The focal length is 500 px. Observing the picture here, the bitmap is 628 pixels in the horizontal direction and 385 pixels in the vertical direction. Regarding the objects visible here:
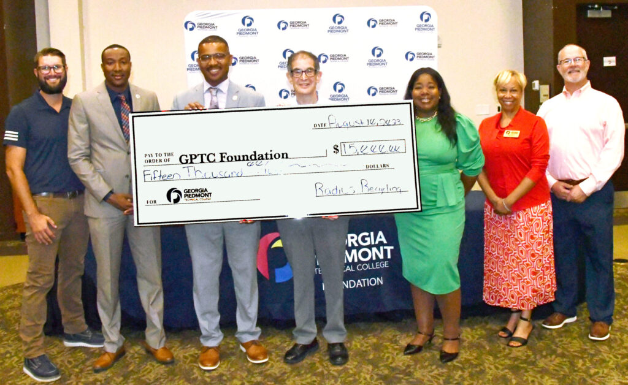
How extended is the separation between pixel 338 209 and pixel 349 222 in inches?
20.9

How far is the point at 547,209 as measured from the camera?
2713 millimetres

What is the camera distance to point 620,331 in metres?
2.89

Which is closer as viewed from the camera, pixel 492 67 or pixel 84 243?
pixel 84 243

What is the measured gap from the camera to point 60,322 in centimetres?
300

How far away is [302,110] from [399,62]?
314 cm

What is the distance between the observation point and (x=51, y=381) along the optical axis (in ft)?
8.21

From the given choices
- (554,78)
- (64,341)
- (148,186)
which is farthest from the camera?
(554,78)

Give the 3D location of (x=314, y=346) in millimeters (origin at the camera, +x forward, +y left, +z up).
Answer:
(2725, -5, -838)

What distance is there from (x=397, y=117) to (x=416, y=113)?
0.17m

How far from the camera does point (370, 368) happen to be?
8.37ft

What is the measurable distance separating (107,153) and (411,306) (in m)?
1.96

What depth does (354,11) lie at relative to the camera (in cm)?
525

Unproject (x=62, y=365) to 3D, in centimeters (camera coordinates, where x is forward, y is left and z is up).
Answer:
(266, 134, -92)

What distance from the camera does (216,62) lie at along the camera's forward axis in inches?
98.3

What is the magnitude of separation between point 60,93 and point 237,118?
0.99 metres

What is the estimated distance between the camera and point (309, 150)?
2.46 meters

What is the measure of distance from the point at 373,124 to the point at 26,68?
4.96 meters

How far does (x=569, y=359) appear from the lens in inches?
101

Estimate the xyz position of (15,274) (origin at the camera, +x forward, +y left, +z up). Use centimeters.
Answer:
(456, 273, -75)

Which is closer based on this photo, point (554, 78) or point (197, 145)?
point (197, 145)

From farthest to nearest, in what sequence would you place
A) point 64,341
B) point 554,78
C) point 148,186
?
point 554,78 → point 64,341 → point 148,186

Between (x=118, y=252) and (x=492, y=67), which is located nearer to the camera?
(x=118, y=252)
